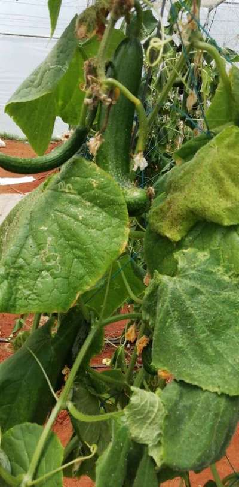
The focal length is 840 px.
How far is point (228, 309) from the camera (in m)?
0.852
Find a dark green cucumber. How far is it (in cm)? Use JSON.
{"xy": [122, 122], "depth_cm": 97.0}
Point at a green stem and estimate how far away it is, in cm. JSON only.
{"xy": [64, 393], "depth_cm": 95.5}
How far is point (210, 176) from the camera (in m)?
0.897
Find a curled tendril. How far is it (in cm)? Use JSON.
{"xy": [157, 47], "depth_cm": 94.3}
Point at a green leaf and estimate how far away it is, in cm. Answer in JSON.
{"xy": [42, 92], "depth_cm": 95.2}
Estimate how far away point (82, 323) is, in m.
1.084
